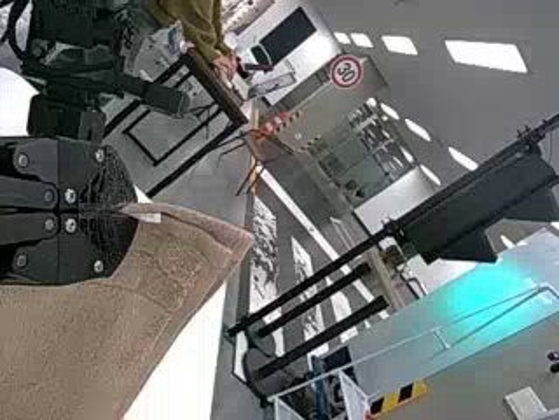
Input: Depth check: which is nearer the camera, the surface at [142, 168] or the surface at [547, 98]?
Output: the surface at [142, 168]
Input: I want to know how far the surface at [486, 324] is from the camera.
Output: 2.02 m
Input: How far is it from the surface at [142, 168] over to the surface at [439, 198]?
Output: 1.98 m
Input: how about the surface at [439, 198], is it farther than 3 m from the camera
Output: no
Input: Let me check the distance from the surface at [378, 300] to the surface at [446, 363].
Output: 0.50 m
